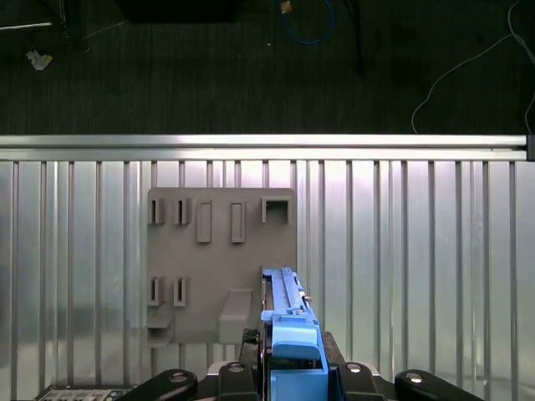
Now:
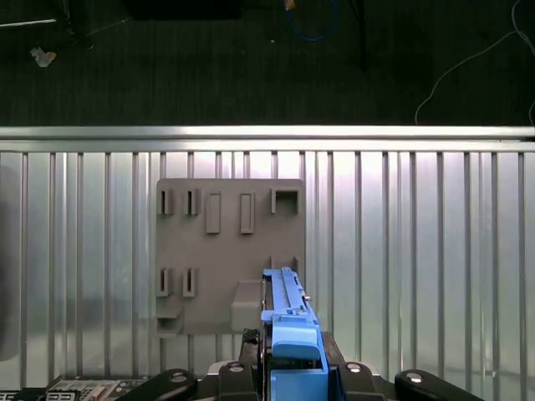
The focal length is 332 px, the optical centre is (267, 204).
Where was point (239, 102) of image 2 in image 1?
[235, 105]
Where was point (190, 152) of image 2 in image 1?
[181, 161]
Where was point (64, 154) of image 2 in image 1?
[55, 162]
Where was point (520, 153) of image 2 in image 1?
[511, 162]
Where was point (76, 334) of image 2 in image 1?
[67, 343]
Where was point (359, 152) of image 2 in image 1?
[350, 161]
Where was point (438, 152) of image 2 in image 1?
[429, 161]
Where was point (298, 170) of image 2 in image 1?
[290, 179]
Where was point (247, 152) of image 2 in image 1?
[238, 161]
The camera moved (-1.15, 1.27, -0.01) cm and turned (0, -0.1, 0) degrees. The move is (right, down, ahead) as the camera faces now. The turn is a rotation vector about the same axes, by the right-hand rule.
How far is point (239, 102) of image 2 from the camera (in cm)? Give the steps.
In image 1: (235, 105)
Lens distortion: small
Corrected for the turn = (235, 105) rotated by (0, 0.1, 0) degrees = (236, 105)
Parallax in x = 236 - 239 = -3 px, too small to triangulate
Depth ~ 130.3 cm
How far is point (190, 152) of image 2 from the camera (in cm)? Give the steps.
In image 1: (181, 161)
Lens distortion: small
Corrected for the turn = (181, 161) rotated by (0, 0.1, 0) degrees = (182, 161)
Parallax in y = 161 - 152 = 9 px, too small to triangulate
Depth ~ 47.1 cm
